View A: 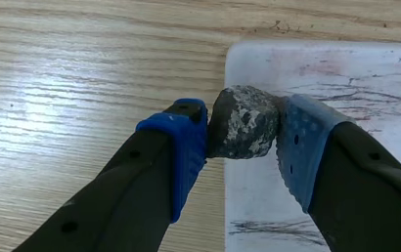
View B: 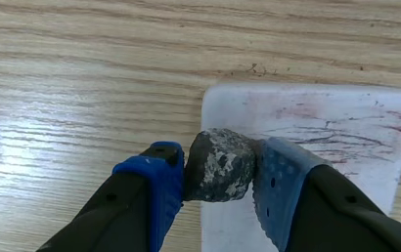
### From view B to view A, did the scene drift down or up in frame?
Up.

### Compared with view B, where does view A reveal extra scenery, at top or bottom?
Bottom.

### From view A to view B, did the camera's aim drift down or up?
Up.

